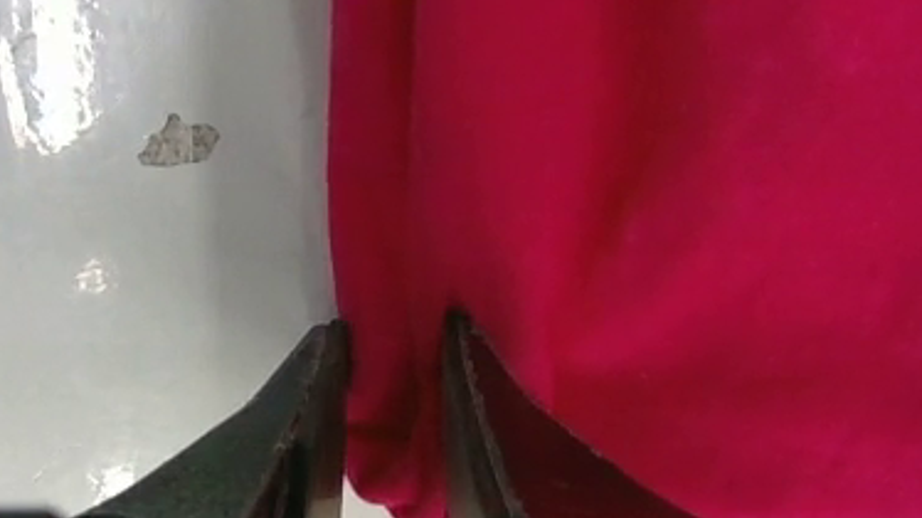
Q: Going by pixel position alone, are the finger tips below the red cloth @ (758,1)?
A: yes
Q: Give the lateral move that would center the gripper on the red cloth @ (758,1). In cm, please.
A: 5.1 centimeters right
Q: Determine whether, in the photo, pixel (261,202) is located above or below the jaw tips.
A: above
